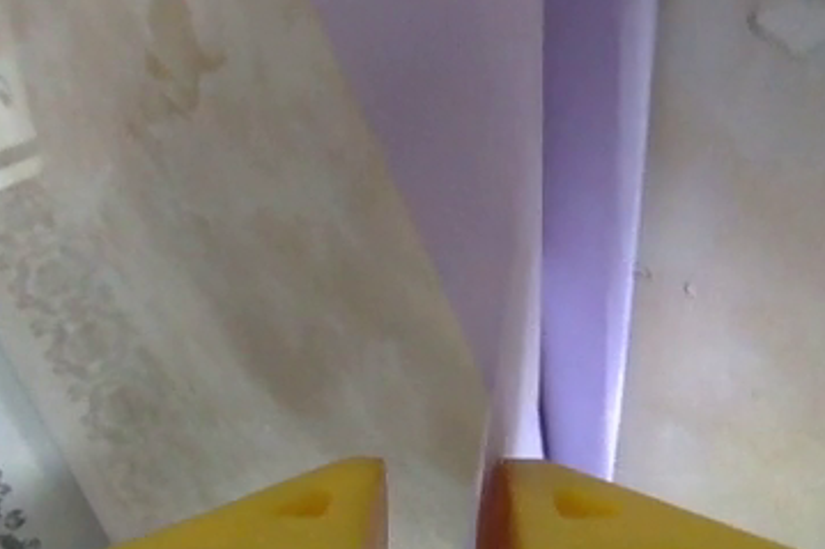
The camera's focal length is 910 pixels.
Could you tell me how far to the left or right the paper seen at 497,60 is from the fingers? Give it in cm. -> right: 0.8 cm
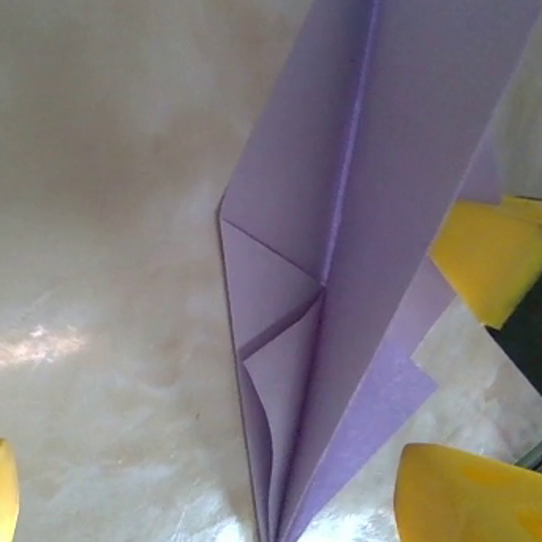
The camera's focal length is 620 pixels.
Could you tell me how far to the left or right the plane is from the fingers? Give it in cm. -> right: 4.5 cm
